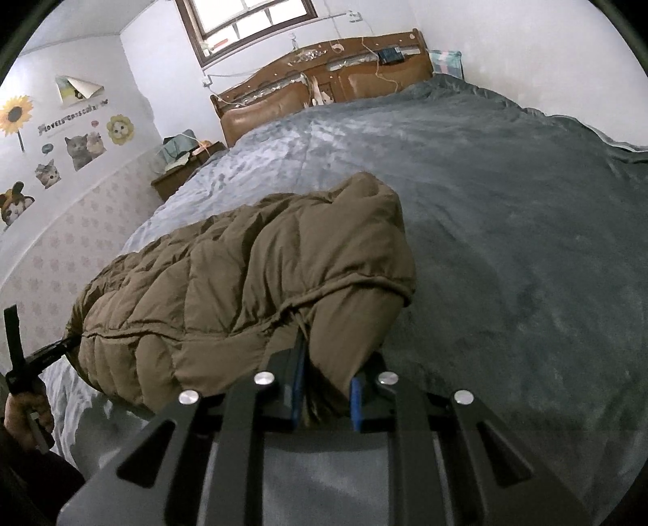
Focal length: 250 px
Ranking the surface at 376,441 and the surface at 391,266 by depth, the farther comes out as the surface at 376,441.
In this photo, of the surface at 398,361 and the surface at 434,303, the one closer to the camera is the surface at 398,361.
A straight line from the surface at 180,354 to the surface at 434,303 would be 22 cm long.
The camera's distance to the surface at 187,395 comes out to 6 cm.
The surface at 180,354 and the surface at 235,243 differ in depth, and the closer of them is the surface at 180,354.
